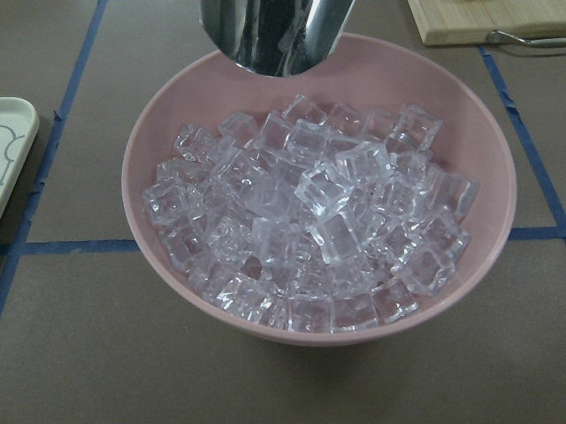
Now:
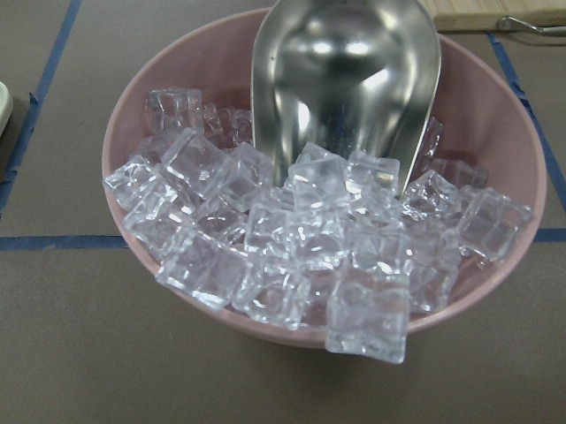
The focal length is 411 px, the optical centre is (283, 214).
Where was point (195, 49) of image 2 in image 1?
[207, 71]
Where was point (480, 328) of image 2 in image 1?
[471, 319]
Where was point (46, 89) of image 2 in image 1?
[68, 107]
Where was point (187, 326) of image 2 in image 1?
[202, 320]
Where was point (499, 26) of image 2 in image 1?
[489, 40]
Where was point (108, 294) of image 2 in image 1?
[129, 292]
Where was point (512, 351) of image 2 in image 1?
[500, 339]
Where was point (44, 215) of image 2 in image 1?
[70, 222]
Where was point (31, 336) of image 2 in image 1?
[61, 331]
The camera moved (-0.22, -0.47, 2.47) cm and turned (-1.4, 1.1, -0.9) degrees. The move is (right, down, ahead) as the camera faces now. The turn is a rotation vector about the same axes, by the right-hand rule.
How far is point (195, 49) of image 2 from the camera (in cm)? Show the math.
Match in image 1: (207, 71)
Lens distortion: small
Without the rotation = (207, 71) rotated by (1.4, -1.1, 0.9) degrees = (200, 58)
Shift in y = 58 - 49 = 9 px, too small to triangulate
Depth ~ 23.4 cm
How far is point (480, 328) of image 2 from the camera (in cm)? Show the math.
Match in image 1: (471, 319)
Lens distortion: small
Without the rotation = (471, 319) rotated by (1.4, -1.1, 0.9) degrees = (459, 310)
Shift in x = 459 - 480 = -21 px
Pixels from centre = 459 - 283 = 176 px
Depth = (focal length * move right - pixels from centre * move ahead) / shift = (411 * (-0.22) - 176 * 2.47) / (-21) = (-90.42 - 434.72) / (-21) = -525.14 / (-21) = 25.0 cm
